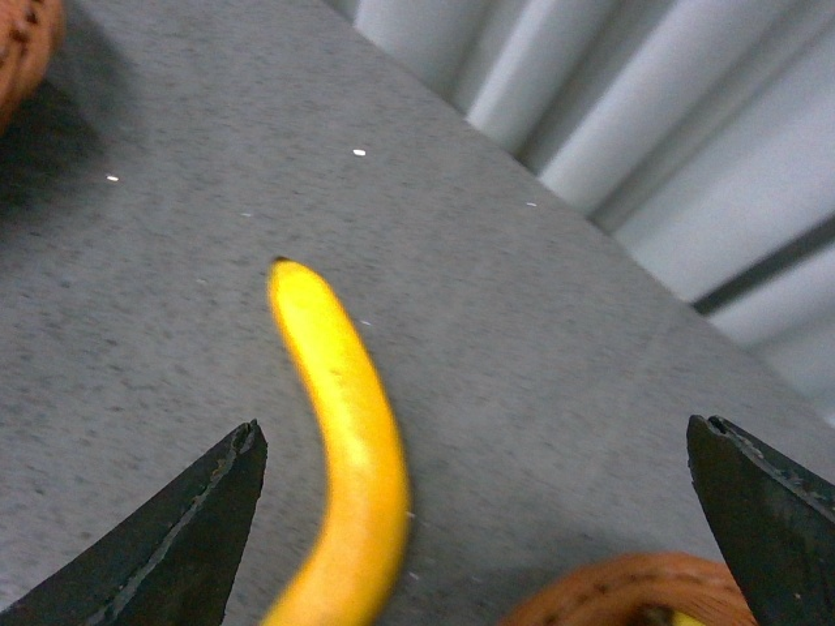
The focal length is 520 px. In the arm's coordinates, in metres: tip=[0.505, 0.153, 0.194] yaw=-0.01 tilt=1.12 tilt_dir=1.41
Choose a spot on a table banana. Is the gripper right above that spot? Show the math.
Table banana: pixel (343, 432)
Spot straight below the gripper: (330, 547)
Error right in the picture ≈ 0.001 m
Error up in the picture ≈ 0.047 m
Picture right, in the arm's axes = (cos(yaw), sin(yaw)) = (cos(-0.01), sin(-0.01)) = (1.000, -0.010)
Picture up, in the arm's axes = (-sin(yaw), cos(yaw)) = (0.010, 1.000)
Move = error right × picture right + error up × picture up = 0.001 × (1.000, -0.010) + 0.047 × (0.010, 1.000) = (0.001, 0.047) m
Goal = tip + move = (0.505, 0.153) + (0.001, 0.047) = (0.506, 0.200) m
Distance to move = √(0.001² + 0.047²) = 0.047 m
Lined up (within 0.02 m)? 0.047 ≥ 0.02, so no
